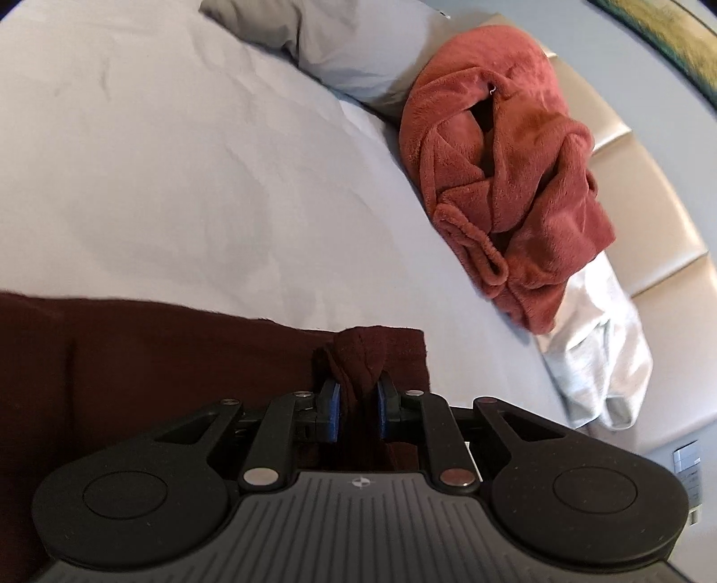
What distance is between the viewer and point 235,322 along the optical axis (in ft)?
0.442

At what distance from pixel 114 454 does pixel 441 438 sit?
7.9 centimetres

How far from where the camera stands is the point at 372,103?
41.0 centimetres

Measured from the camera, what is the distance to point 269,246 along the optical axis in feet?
0.614

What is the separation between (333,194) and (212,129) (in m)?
0.110

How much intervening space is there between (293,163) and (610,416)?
0.643 meters

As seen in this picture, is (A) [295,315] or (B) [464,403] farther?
(B) [464,403]

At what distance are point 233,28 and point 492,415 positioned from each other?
0.431 metres

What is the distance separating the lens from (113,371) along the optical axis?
3.71 inches

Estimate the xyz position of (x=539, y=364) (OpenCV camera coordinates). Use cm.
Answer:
(26.6, 9.7, 44.6)

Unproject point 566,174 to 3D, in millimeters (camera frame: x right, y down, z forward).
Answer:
(233, -143, 312)

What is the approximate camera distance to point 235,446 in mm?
80

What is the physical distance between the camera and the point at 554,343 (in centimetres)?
45.5

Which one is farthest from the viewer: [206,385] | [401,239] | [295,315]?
[401,239]

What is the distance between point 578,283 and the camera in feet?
1.595

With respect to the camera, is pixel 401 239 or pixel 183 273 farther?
pixel 401 239

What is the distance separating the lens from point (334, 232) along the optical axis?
239mm

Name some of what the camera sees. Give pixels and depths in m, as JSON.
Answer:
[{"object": "white garment", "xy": [601, 359], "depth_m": 0.440}, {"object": "grey pillow", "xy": [359, 58], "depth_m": 0.353}, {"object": "pale bed sheet", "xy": [179, 157], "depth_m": 0.165}]
